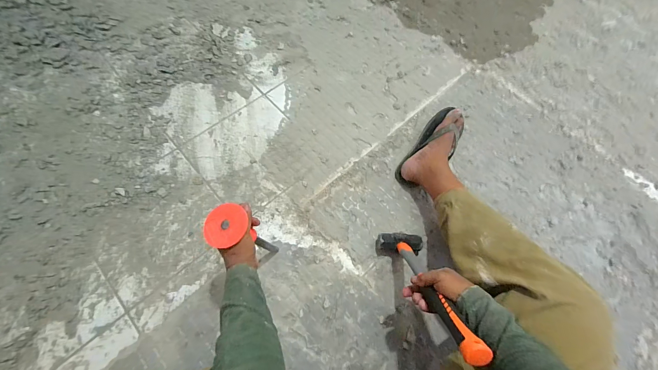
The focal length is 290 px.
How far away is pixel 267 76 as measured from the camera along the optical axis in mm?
936

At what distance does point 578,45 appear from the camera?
1.051 m

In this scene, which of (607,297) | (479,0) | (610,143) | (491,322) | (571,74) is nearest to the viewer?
(491,322)

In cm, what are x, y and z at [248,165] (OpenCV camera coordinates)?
(-22.5, -5.5, 80.1)

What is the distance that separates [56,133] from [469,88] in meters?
1.258

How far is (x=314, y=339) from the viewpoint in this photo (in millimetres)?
628

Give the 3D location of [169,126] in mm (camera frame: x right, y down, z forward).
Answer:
(-469, -170, 842)

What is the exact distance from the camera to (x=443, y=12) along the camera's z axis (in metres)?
1.095

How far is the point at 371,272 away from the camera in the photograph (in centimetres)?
69.8

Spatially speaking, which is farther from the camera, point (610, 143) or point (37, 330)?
point (610, 143)

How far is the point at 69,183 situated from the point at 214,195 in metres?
0.377

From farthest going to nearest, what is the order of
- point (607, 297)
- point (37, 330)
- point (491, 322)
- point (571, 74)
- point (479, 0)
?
1. point (479, 0)
2. point (571, 74)
3. point (607, 297)
4. point (37, 330)
5. point (491, 322)

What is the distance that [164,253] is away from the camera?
0.686 m

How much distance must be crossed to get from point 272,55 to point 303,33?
14.7 cm

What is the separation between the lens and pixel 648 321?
0.678 meters

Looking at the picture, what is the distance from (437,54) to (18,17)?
4.804 ft

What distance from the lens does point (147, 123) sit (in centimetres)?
83.9

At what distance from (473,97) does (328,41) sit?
525mm

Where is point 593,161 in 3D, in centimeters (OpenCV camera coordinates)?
(78.1, -6.8, 84.7)

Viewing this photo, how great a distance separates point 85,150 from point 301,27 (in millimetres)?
781

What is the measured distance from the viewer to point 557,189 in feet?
2.674

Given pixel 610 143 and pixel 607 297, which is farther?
pixel 610 143
